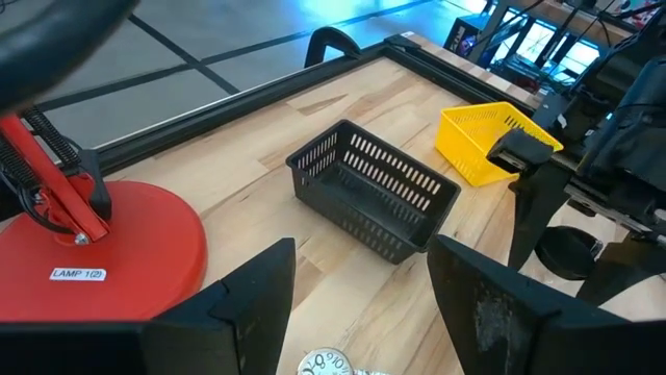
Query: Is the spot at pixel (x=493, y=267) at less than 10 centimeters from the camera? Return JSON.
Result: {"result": true}
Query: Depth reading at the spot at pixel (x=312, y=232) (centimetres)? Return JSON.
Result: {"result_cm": 34.1}
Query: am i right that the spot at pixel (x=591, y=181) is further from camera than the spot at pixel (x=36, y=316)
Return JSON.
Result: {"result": true}
